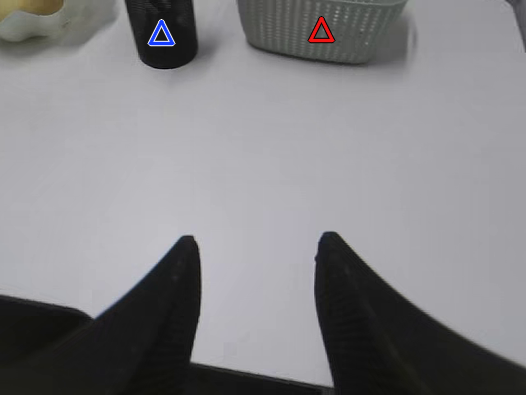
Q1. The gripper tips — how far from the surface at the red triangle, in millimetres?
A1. 394

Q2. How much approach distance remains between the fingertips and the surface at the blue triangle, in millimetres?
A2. 385

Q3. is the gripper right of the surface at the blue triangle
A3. yes

